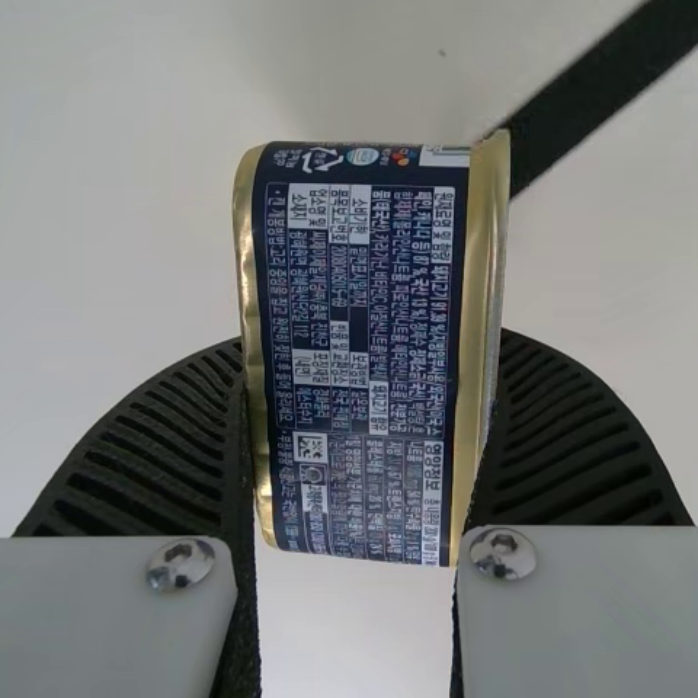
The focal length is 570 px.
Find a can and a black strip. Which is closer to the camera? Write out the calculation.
Can: at (370, 246), depth ≈ 9.2 cm
Black strip: at (663, 29), depth ≈ 19.7 cm
Depths: 9.2 < 19.7
Closer: can
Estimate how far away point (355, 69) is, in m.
0.189
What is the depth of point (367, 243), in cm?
9.2
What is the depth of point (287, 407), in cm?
10.1
